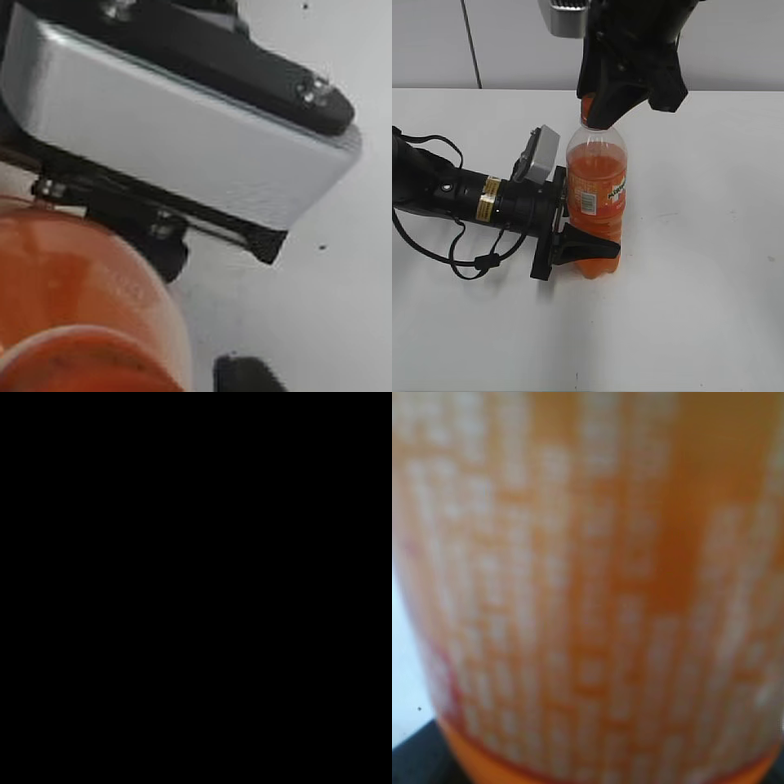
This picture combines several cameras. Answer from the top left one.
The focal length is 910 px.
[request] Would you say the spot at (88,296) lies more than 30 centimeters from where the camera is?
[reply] no
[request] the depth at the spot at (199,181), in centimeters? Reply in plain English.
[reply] In camera coordinates, the spot at (199,181) has a depth of 18.1 centimeters.
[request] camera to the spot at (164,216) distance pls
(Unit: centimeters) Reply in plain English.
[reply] The range from the camera to the spot at (164,216) is 26.3 centimeters.
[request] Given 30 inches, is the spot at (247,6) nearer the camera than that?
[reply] yes
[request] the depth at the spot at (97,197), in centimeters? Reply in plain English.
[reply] The spot at (97,197) lies at roughly 25.1 centimeters from the camera.
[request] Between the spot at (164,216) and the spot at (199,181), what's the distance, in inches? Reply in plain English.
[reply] From the spot at (164,216) to the spot at (199,181) it is 3.3 inches.
